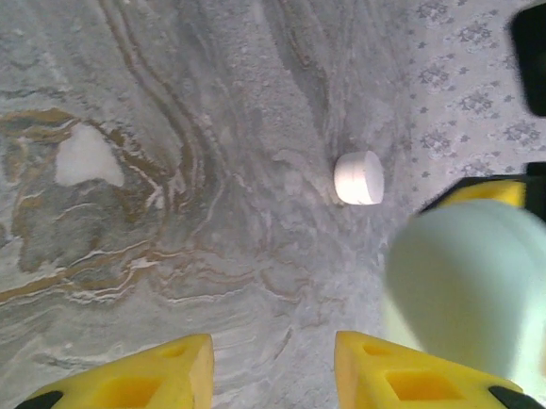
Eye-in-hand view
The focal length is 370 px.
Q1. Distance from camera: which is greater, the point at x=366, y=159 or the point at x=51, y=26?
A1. point at x=366, y=159

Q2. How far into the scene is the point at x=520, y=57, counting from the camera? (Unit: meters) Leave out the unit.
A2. 0.138

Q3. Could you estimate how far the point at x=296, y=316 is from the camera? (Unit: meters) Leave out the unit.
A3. 0.221

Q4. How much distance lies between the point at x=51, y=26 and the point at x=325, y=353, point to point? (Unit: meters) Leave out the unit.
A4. 0.246

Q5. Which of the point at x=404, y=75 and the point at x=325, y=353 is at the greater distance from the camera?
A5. point at x=404, y=75

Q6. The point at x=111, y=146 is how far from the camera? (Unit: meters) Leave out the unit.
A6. 0.112

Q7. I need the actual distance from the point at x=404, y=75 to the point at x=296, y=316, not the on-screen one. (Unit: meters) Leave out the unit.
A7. 0.465

